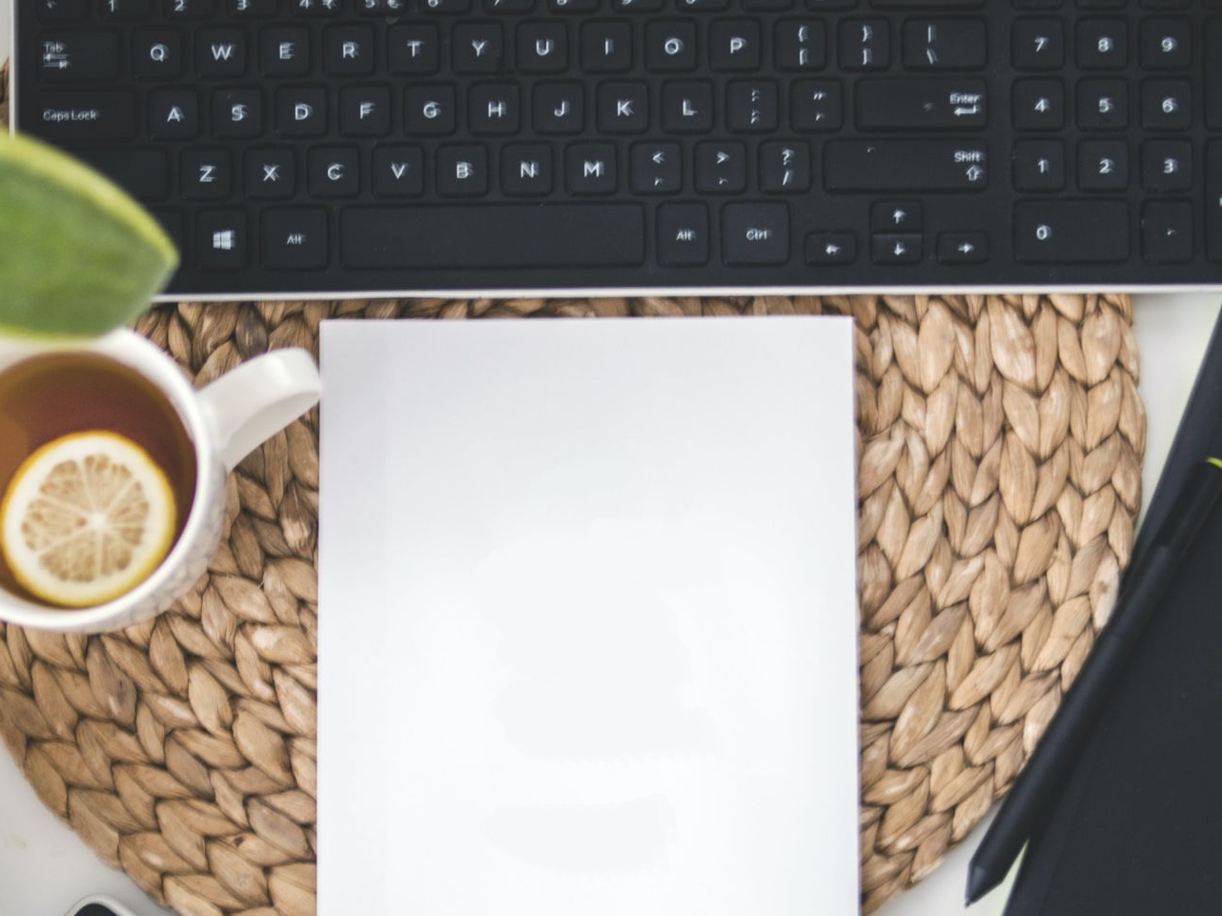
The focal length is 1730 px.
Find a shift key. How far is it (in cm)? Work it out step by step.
Location: (905, 164)
Edge pixels: (822, 164), (987, 164)
Span in the image = 987 - 822 = 165 px
Physical span ≈ 5.0 cm
Distance = focal length * physical span / span in the image = 1730 * 5.0 / 165 = 52.4 cm
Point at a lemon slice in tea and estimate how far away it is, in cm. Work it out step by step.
Location: (86, 519)
Edge pixels: (20, 580), (152, 458)
Span in the image = sqrt((152 - 20)^2 + (580 - 458)^2) = 180 px
Physical span ≈ 5.1 cm
Distance = focal length * physical span / span in the image = 1730 * 5.1 / 180 = 49.0 cm
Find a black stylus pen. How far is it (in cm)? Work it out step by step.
Location: (1092, 681)
Edge pixels: (972, 901), (1221, 458)
Span in the image = sqrt((1221 - 972)^2 + (901 - 458)^2) = 508 px
Physical span ≈ 15.7 cm
Distance = focal length * physical span / span in the image = 1730 * 15.7 / 508 = 53.5 cm
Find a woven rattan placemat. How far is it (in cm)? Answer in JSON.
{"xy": [933, 600], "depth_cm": 54.4}
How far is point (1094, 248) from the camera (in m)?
0.524
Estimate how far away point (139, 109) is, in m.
0.523
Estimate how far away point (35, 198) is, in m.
0.351
